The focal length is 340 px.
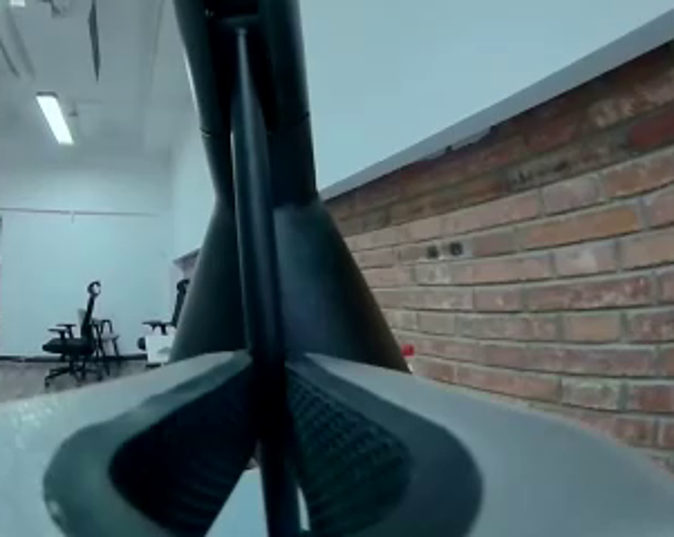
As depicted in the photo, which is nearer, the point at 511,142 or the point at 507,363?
the point at 511,142

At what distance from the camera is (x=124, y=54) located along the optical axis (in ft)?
7.327

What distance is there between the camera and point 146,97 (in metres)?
3.007

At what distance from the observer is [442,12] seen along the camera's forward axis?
559 mm

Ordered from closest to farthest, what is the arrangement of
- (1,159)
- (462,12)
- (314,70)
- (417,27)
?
(462,12) → (417,27) → (314,70) → (1,159)

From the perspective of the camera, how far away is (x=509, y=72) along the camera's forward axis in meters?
0.485

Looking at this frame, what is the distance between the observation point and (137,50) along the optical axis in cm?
222.5

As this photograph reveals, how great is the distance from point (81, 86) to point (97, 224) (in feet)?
7.458

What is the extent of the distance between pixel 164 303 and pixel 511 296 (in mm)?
4483

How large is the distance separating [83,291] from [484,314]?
15.246 feet

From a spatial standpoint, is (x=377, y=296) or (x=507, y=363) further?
(x=377, y=296)

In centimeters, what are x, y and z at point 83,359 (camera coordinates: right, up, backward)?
(-275.0, -116.6, -317.9)

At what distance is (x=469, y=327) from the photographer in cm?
79.1

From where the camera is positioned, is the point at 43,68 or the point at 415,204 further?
the point at 43,68

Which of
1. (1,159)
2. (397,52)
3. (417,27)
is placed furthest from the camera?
(1,159)

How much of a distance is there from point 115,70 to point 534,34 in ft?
11.442

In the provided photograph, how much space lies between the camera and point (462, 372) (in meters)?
0.811

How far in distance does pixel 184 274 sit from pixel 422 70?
404.8cm

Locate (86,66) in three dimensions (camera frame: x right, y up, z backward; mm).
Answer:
(-1874, 1487, -1786)

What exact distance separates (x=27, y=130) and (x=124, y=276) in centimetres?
256.7

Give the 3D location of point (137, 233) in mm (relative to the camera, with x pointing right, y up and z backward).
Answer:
(-2692, 390, -4072)

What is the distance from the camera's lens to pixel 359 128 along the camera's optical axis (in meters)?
0.828

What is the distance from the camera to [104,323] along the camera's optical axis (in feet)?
12.355
